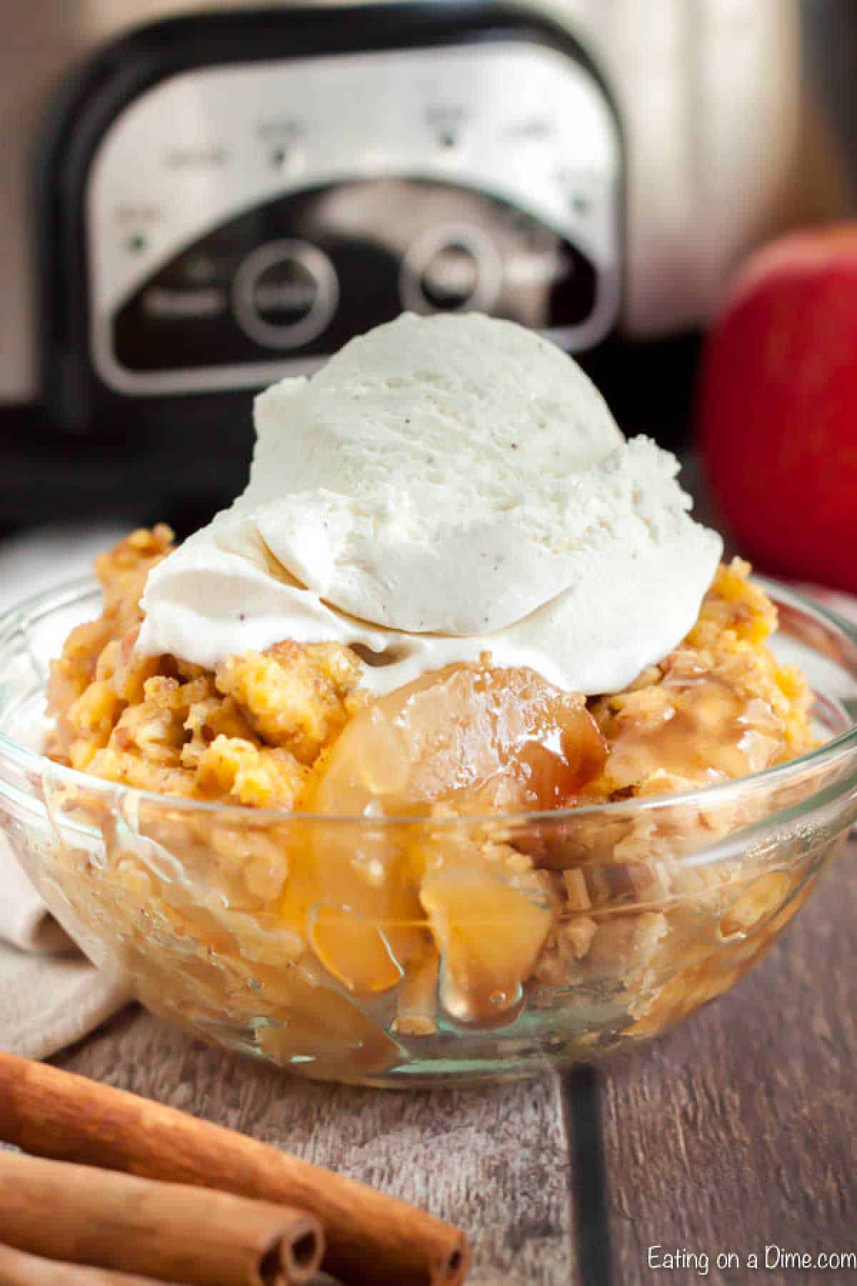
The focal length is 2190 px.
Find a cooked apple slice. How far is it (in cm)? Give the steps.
Position in the image: (463, 747)
Opposite edges: (326, 765), (596, 729)
Apparent size = √((596 - 326)² + (765 - 729)²) = 272 px
True size ≈ 3.8 cm
Depth = focal length × true size / apparent size = 2190 × 3.8 / 272 = 30.6 cm
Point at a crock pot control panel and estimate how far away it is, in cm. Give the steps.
Position in the image: (346, 208)
Opposite edges: (88, 258), (620, 158)
Apparent size = √((620 - 88)² + (258 - 158)²) = 541 px
True size ≈ 12.0 cm
Depth = focal length × true size / apparent size = 2190 × 12.0 / 541 = 48.6 cm
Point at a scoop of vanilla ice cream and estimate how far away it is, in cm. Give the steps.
Position in the image: (446, 520)
Opposite edges: (153, 571), (713, 535)
Apparent size = √((713 - 153)² + (571 - 535)²) = 561 px
True size ≈ 8.5 cm
Depth = focal length × true size / apparent size = 2190 × 8.5 / 561 = 33.2 cm
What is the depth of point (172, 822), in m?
0.295
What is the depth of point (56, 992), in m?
0.337
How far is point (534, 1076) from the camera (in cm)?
32.0
